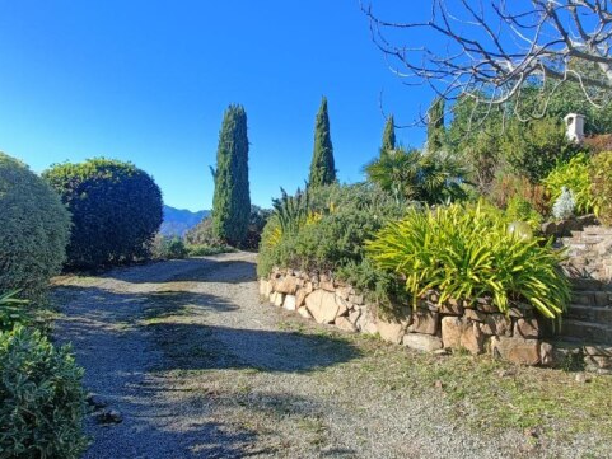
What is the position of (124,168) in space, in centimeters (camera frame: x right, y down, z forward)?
(-389, -132, 963)

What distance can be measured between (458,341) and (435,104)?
232 cm

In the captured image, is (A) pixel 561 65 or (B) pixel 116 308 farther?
(B) pixel 116 308

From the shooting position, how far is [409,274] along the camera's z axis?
4.43 meters

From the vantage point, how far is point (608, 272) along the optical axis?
5.19m

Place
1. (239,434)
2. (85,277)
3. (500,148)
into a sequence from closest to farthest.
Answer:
(239,434), (85,277), (500,148)

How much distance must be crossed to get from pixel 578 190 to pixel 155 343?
25.0ft

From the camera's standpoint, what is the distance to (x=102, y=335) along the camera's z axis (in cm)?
468

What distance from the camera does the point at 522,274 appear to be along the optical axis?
4.16 meters

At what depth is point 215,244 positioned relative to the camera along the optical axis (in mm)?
14692

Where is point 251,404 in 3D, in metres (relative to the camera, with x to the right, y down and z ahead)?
(-0.37, 1.24, 3.07)

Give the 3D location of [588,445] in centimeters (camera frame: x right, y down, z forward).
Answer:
(179, 137, 258)

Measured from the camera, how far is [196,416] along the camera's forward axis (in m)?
2.89

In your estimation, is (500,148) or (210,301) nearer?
(210,301)

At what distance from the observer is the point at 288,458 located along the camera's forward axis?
7.87ft

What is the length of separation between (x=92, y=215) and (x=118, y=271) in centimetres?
122

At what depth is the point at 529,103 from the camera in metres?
9.65

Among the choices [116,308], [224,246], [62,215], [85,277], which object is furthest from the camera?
[224,246]

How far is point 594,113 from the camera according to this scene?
11.9 m

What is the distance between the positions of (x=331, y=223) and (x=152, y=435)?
3.27 metres

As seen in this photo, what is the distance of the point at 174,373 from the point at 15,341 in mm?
1811

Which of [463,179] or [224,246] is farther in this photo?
[224,246]

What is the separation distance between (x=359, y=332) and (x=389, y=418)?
78.0 inches
